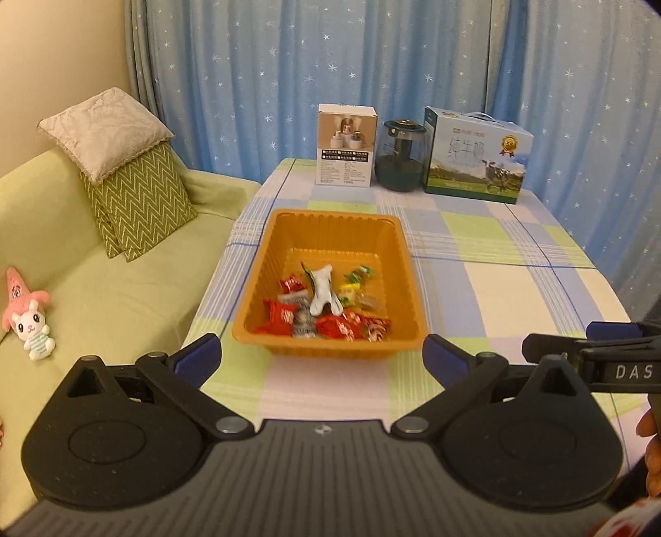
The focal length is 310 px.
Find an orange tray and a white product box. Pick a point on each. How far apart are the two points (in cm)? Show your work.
Orange tray: pixel (345, 241), depth ~ 52.0 cm
White product box: pixel (347, 129), depth ~ 64.8 cm
Gap in the image plane ~ 26.3 cm
Depth gap = 64.8 - 52.0 = 12.8 cm
Total distance = sqrt(gap in the image plane**2 + depth gap**2) = sqrt(26.3**2 + 12.8**2) = 29.2 cm
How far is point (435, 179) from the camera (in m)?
0.701
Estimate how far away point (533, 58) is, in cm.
57.3
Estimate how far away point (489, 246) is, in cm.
55.7
